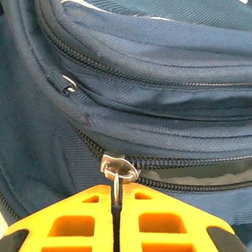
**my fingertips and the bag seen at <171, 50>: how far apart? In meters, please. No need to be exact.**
0.06

